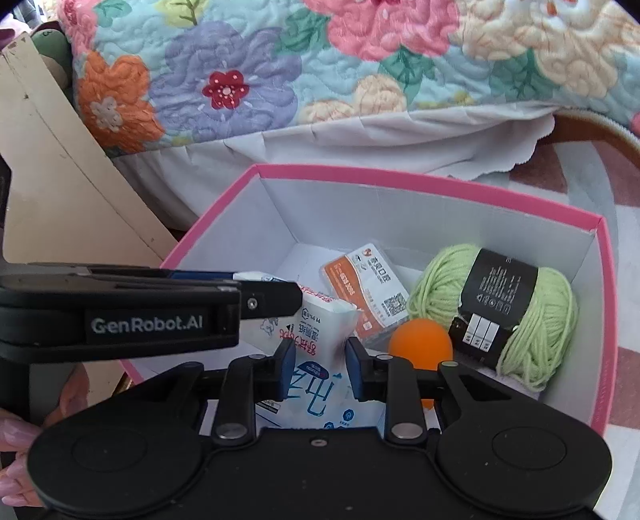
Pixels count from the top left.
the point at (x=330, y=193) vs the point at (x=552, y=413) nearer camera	The point at (x=552, y=413)
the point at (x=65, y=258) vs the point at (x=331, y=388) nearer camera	The point at (x=331, y=388)
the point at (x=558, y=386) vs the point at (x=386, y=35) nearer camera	The point at (x=558, y=386)
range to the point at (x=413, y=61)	0.197 metres
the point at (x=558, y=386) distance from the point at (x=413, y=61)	0.270 metres
